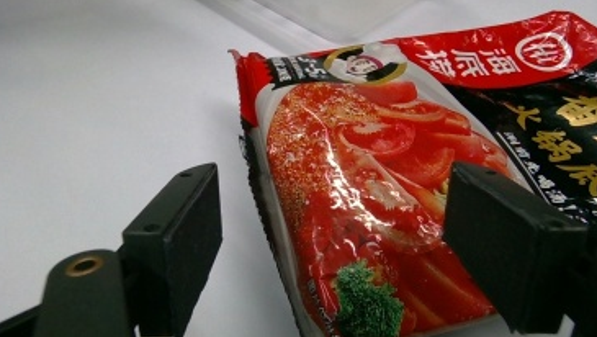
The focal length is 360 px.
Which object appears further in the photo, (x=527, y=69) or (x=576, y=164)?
(x=527, y=69)

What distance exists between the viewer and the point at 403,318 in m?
0.106

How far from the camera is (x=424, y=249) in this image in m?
0.111

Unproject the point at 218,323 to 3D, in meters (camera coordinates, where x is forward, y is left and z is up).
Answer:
(0.136, 0.030, -0.058)

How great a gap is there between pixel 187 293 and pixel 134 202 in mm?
110

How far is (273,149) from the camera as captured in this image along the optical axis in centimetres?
13.6

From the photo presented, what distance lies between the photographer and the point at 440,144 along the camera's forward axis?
13.4 centimetres

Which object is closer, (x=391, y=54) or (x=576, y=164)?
(x=576, y=164)

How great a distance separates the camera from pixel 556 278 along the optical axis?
6.6 centimetres

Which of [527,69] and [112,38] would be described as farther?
[112,38]

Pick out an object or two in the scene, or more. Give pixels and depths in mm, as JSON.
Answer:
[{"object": "red pouch", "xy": [414, 167], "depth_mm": 126}]

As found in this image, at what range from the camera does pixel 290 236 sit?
0.392ft

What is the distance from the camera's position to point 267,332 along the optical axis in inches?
5.25

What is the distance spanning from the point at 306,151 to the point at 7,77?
0.720 feet

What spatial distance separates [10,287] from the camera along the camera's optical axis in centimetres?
14.6

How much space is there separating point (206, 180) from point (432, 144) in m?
0.087

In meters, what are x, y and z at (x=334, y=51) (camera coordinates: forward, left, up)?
(0.182, -0.019, 0.060)

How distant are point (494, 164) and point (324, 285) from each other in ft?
0.268
